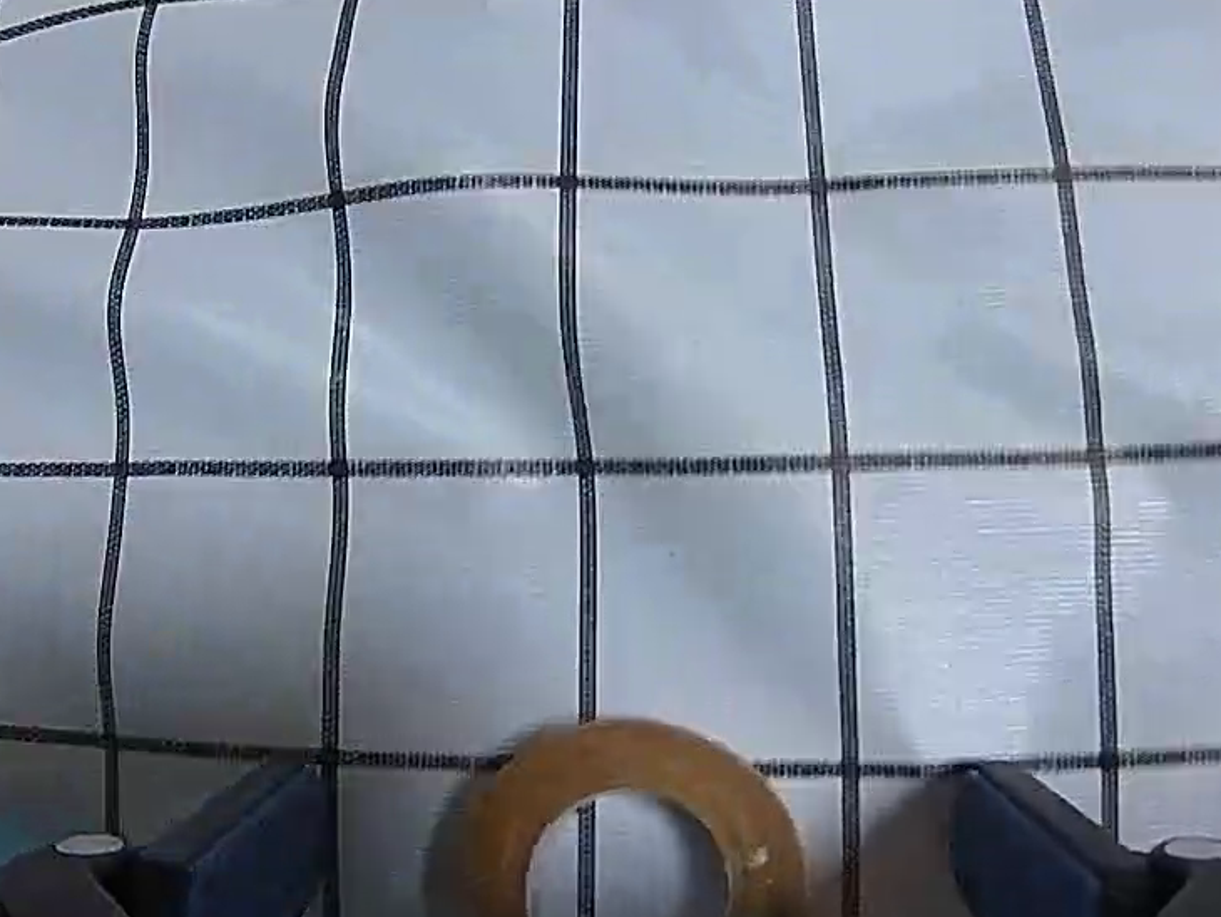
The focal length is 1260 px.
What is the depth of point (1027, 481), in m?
0.15
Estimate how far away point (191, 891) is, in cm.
10.5
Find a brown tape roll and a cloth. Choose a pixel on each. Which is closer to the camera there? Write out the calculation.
Brown tape roll: pixel (551, 770), depth ≈ 15.1 cm
Cloth: pixel (179, 91), depth ≈ 17.7 cm
Comparison: 15.1 < 17.7
Closer to the camera: brown tape roll
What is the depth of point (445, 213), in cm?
16.8
